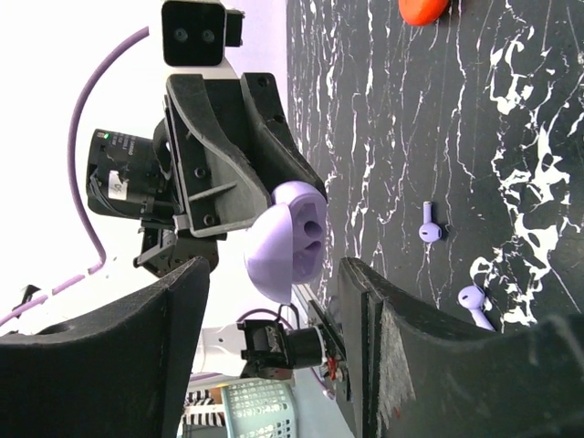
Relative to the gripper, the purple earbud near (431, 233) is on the right.
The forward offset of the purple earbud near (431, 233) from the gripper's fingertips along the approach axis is 87 millimetres.
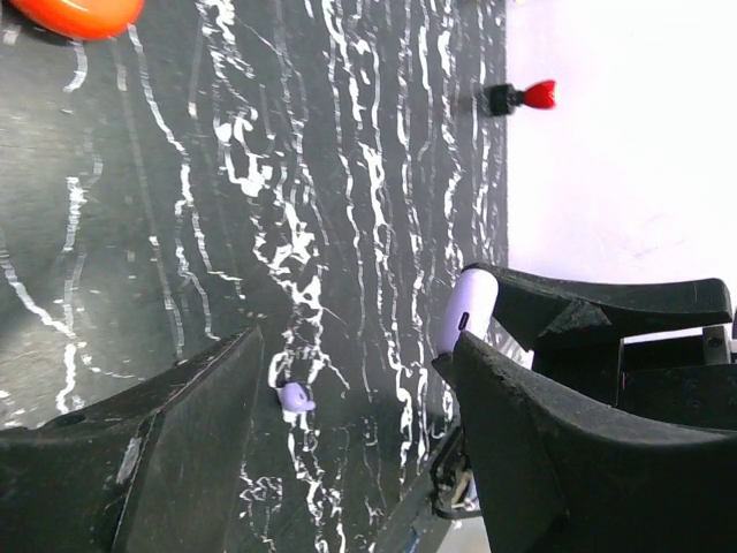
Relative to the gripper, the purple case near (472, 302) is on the right.
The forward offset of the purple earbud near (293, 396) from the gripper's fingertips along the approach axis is 37 millimetres.
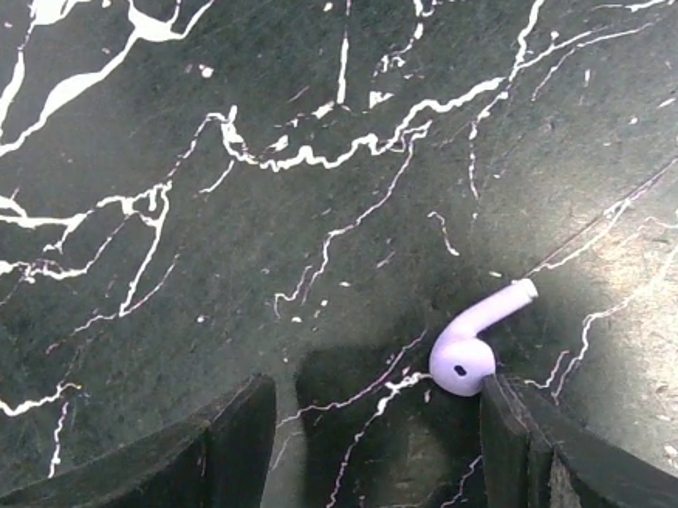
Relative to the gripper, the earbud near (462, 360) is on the right.
